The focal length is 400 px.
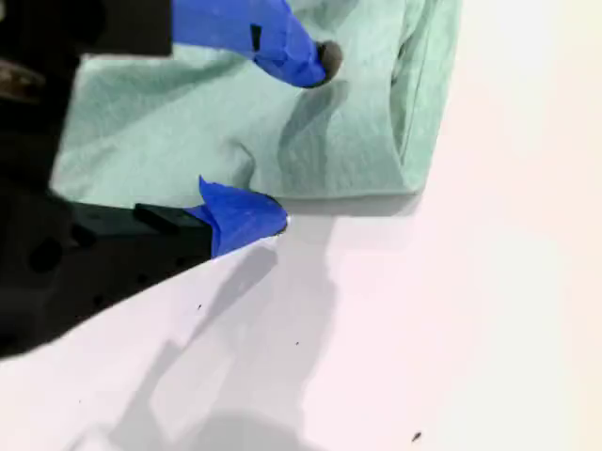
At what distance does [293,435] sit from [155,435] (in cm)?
5.2

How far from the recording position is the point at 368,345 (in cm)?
13.0

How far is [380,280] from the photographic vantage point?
0.457ft

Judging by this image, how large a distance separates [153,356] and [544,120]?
0.571 ft

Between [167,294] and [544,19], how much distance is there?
19.7cm

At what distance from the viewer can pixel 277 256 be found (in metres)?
0.161

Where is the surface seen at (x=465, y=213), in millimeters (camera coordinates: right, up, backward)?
(49, 1, -139)

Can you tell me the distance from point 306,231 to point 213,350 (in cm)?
5.9

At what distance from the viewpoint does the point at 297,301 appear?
147 mm

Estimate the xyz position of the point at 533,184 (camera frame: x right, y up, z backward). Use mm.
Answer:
(70, 12, -136)

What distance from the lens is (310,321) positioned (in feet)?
0.464

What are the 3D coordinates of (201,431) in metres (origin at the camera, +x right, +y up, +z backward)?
(-0.040, -0.078, -0.137)

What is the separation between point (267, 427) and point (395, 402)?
0.137 feet

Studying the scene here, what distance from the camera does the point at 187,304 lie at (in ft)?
0.545

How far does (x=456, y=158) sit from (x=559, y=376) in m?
0.083

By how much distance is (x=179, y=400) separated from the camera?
0.480ft

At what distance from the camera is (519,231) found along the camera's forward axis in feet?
0.429

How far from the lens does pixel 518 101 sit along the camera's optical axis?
0.504ft
